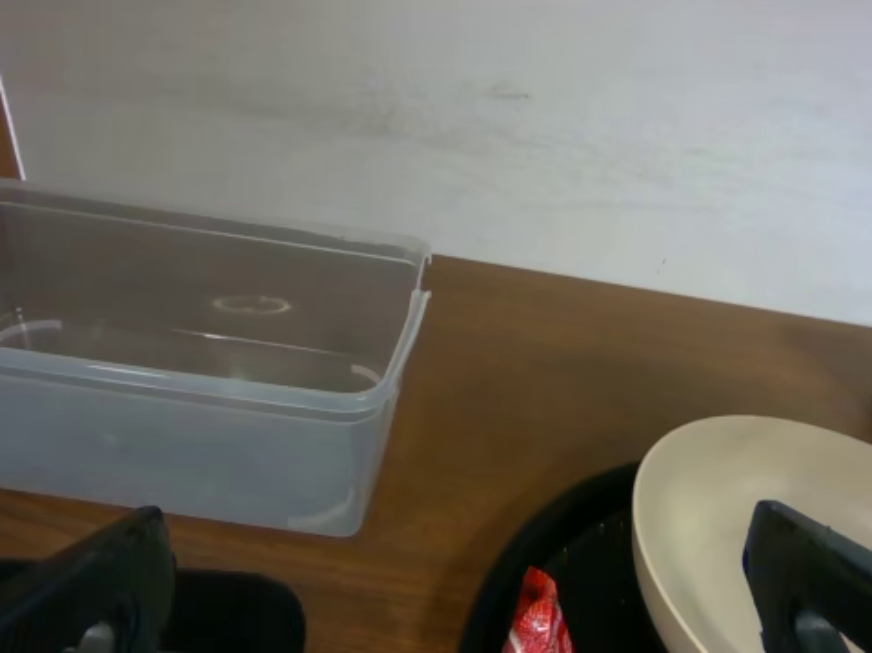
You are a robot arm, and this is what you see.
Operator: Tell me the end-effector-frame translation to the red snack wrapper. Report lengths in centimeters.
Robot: 2.9 right / 14.1 down / 9.8 forward
